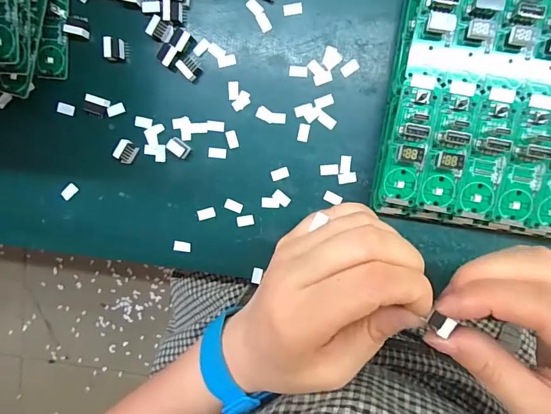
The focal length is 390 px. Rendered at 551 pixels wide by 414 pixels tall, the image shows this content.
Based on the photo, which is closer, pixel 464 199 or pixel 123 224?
pixel 464 199

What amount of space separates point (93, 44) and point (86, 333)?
100.5 centimetres

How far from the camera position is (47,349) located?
1075 millimetres

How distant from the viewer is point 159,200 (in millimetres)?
264

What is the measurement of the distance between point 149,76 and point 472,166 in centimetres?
20.9

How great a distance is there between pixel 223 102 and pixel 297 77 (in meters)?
0.051

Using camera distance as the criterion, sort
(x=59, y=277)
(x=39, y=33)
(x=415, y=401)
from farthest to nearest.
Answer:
(x=59, y=277) > (x=39, y=33) > (x=415, y=401)

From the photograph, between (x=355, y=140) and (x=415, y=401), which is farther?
(x=355, y=140)

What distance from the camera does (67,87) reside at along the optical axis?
0.844 feet

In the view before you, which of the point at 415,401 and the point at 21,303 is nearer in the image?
the point at 415,401

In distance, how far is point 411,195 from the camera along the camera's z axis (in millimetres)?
222

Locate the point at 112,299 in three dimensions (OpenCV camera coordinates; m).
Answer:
(-0.437, 0.248, 1.044)

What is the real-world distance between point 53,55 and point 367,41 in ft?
0.674

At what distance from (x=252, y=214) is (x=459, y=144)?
0.436 ft

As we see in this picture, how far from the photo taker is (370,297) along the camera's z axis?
151mm

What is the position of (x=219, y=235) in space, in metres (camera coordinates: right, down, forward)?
(-0.038, 0.019, 0.264)

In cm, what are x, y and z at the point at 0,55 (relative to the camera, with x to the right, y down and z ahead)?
(-15.4, -8.5, 21.7)

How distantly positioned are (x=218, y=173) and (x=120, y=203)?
71mm

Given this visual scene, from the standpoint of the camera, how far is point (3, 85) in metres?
0.240

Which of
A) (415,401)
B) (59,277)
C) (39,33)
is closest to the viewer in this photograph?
(415,401)

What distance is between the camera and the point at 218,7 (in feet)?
0.807

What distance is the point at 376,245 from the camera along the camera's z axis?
0.157 m

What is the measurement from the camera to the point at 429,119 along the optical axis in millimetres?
215
